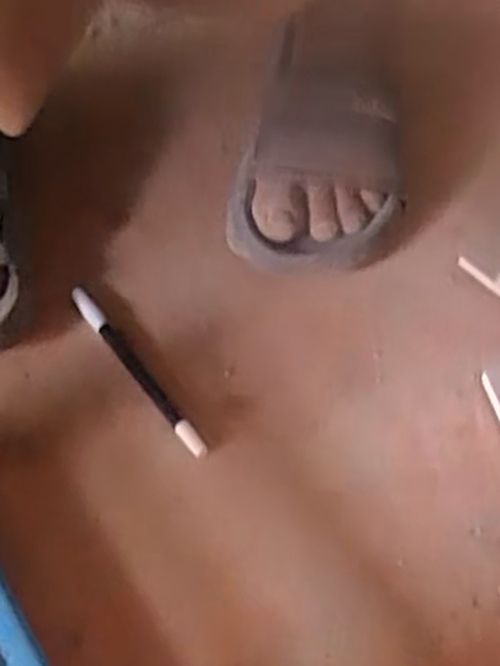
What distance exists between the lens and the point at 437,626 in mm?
424

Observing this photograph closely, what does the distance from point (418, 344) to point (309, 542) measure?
165 millimetres

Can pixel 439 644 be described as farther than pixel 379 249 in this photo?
No

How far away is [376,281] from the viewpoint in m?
0.573

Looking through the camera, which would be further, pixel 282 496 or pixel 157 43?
pixel 157 43

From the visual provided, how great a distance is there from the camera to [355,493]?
46.7 centimetres

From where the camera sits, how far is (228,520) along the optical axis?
17.33 inches

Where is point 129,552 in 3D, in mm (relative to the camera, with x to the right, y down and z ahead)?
(-65, 119, 427)

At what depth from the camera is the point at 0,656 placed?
36.0 centimetres

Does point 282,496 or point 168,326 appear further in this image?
point 168,326

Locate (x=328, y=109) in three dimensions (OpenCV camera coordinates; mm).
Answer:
(49, -141, 568)

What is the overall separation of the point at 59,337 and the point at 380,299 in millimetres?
214

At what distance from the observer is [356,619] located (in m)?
0.418

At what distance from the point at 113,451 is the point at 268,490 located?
94 millimetres

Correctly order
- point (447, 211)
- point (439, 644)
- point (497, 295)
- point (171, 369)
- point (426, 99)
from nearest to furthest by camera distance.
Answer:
point (439, 644) < point (171, 369) < point (497, 295) < point (447, 211) < point (426, 99)

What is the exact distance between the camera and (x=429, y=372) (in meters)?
0.530

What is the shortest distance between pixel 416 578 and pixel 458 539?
1.44 inches

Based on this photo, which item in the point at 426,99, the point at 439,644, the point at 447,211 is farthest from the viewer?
the point at 426,99

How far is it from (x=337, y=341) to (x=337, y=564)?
15.7cm

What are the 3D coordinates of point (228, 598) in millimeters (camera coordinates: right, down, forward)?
(-11, 139, 412)

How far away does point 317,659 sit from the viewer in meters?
0.402

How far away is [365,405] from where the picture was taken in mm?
509

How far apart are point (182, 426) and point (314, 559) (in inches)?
4.28
